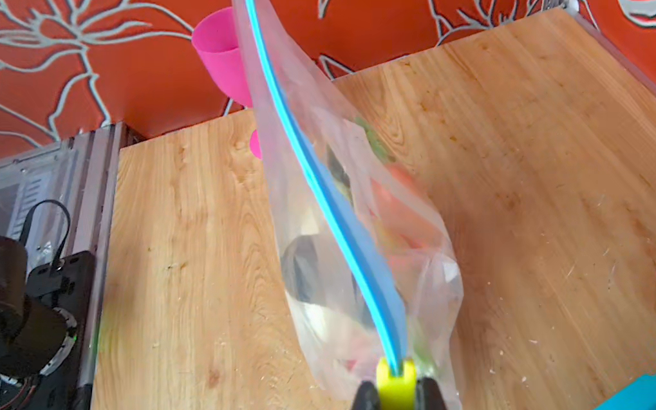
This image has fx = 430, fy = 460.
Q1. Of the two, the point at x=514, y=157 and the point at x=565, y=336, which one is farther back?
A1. point at x=514, y=157

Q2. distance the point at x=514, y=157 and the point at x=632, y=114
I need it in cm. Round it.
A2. 17

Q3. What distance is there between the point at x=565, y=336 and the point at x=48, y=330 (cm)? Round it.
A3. 50

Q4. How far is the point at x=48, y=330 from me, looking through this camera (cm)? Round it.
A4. 49

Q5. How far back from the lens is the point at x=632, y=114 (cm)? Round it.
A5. 49

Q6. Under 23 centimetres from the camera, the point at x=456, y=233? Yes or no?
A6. No

